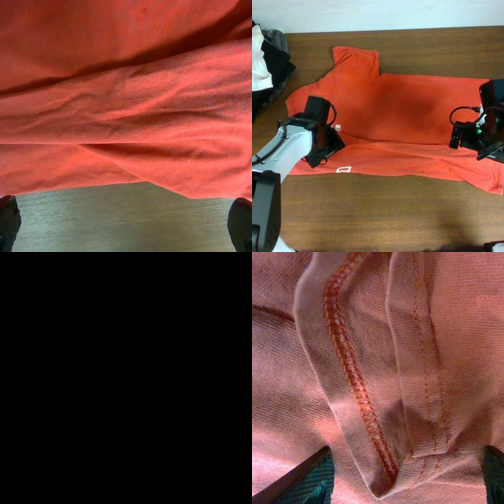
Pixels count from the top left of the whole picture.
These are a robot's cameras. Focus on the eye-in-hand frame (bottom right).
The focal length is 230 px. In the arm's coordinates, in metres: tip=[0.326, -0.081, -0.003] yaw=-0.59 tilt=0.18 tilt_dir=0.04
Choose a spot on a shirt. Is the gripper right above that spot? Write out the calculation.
Shirt: pixel (255, 392)
Where the gripper would land: (408, 459)
Gap right in the image ≈ -0.055 m
Gap up in the image ≈ 0.032 m
Image right, in the arm's axes = (cos(yaw), sin(yaw)) = (cos(-0.59), sin(-0.59)) = (0.831, -0.556)
Image up, in the arm's axes = (-sin(yaw), cos(yaw)) = (0.556, 0.831)
Move = gap right × image right + gap up × image up = -0.055 × (0.831, -0.556) + 0.032 × (0.556, 0.831) = (-0.028, 0.057) m
New position = tip + move = (0.326, -0.081) + (-0.028, 0.057) = (0.298, -0.024) m
Length of the move = √((-0.028)² + 0.057²) = 0.064 m
Lined up (within 0.02 m)? 0.064 ≥ 0.02, so no
